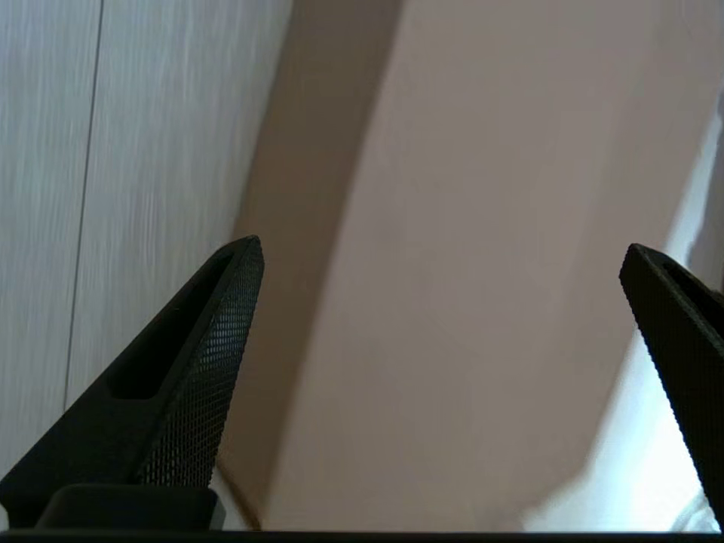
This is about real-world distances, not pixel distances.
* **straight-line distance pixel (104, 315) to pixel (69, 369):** 1.2 inches
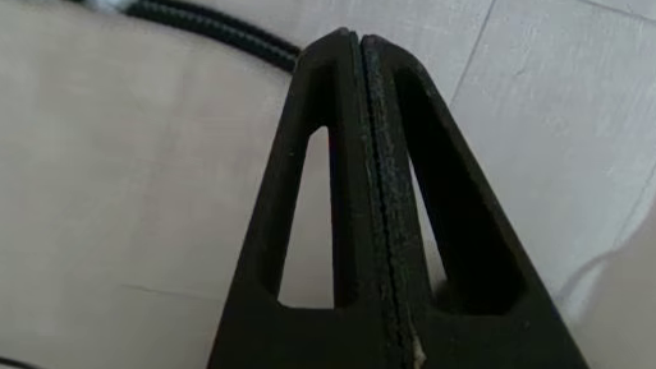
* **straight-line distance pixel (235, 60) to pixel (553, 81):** 10.2 inches
